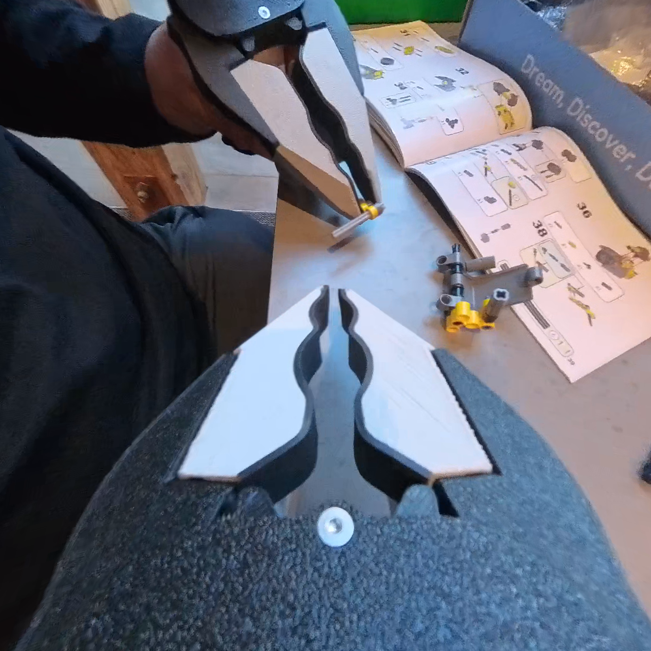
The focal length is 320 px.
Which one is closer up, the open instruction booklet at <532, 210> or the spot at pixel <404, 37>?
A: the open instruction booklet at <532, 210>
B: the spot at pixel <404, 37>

A

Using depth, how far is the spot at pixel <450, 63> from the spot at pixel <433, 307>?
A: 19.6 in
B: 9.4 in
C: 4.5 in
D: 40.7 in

B

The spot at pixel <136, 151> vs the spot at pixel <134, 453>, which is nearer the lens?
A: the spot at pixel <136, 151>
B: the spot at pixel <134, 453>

B

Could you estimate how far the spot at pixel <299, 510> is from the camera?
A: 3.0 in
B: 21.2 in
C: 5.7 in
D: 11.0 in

C

